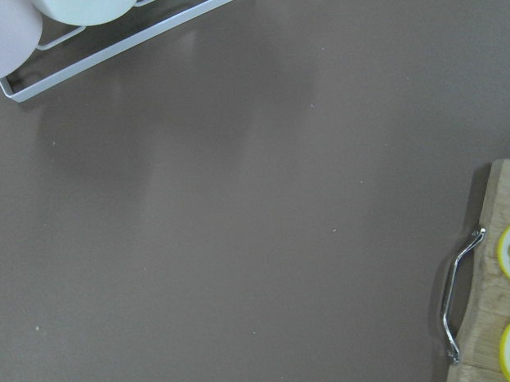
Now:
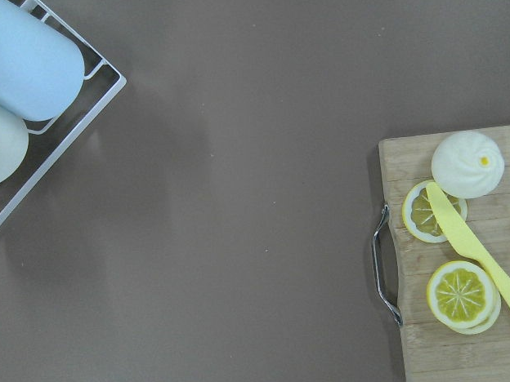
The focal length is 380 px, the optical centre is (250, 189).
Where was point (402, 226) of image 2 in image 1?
[494, 256]
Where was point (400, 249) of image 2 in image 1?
[482, 280]
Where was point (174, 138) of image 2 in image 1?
[279, 71]
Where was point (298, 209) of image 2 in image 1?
[385, 198]
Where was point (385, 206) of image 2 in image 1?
[480, 230]
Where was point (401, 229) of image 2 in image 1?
[492, 259]
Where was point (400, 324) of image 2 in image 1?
[457, 361]
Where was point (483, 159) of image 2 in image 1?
out of view
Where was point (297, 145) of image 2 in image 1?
[408, 130]
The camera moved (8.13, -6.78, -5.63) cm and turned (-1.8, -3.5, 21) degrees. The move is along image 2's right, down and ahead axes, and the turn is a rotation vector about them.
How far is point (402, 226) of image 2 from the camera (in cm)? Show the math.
In image 1: (494, 256)
Lens distortion: small
Without the rotation = (494, 256) rotated by (1.8, 3.5, -21) degrees = (534, 147)
Shift in x = 534 − 402 = 132 px
Pixels from centre = 534 − 250 = 284 px
Depth = (focal length × move right − pixels from centre × move ahead) ÷ shift = (380 × 8.13 − 284 × (-5.63)) ÷ 132 = (3089.4 − (-1598.92)) ÷ 132 = 4688.32 ÷ 132 = 35.5 cm
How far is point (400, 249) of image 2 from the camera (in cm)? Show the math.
In image 1: (482, 280)
Lens distortion: small
Without the rotation = (482, 280) rotated by (1.8, 3.5, -21) degrees = (530, 175)
Shift in x = 530 − 400 = 130 px
Pixels from centre = 530 − 250 = 280 px
Depth = (focal length × move right − pixels from centre × move ahead) ÷ shift = (380 × 8.13 − 280 × (-5.63)) ÷ 130 = (3089.4 − (-1576.4)) ÷ 130 = 4665.8 ÷ 130 = 35.9 cm
